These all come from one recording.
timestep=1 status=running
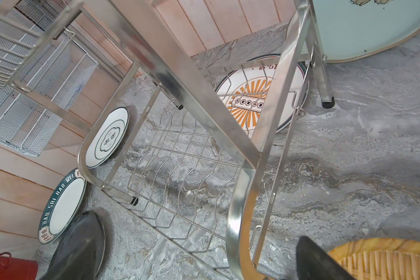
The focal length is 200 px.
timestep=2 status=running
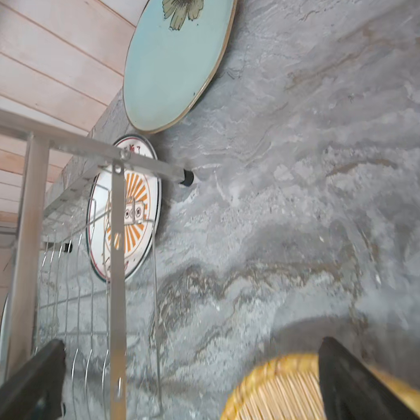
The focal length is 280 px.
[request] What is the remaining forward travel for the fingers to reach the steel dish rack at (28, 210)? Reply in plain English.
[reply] That'd be 9.3 cm.
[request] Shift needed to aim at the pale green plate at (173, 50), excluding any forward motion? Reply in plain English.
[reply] Needs 1.6 cm left and 8.3 cm up to point at the pale green plate at (173, 50).
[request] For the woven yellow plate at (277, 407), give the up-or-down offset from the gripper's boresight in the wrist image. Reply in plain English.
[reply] 9.9 cm down relative to the gripper axis.
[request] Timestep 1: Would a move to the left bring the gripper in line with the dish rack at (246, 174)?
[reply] No
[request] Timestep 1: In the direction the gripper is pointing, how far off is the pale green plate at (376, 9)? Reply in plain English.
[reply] It's 30.1 cm.
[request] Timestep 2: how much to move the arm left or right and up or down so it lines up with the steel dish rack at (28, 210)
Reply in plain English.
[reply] 10.0 cm left and 0.1 cm up in the gripper frame.
